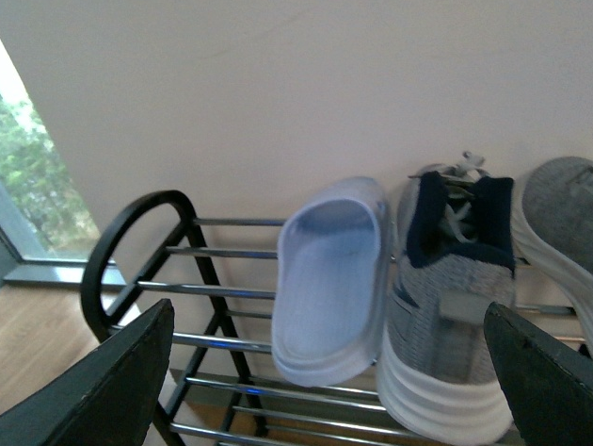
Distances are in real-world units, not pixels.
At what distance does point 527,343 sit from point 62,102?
521mm

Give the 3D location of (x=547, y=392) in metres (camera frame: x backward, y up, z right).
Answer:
(-0.077, -0.035, 0.053)

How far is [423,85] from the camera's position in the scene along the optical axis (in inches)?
14.03

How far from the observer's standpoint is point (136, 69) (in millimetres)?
406

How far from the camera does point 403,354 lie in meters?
0.20

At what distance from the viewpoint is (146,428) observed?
0.276 feet

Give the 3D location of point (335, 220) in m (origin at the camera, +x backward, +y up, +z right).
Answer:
(-0.368, 0.003, 0.038)

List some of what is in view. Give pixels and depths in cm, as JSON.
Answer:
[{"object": "grey sneaker", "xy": [454, 309], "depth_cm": 16.0}]

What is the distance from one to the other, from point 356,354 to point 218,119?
0.30 m

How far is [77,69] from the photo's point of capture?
42.1 cm

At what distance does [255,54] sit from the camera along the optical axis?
14.68 inches

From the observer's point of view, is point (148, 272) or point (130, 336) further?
point (148, 272)

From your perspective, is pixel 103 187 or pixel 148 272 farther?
pixel 103 187

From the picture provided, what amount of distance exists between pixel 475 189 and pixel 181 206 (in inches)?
12.12

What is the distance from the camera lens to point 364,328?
0.24 metres

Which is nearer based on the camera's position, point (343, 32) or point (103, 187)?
point (343, 32)

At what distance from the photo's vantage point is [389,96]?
1.207ft

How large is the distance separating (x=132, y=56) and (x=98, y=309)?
265 millimetres
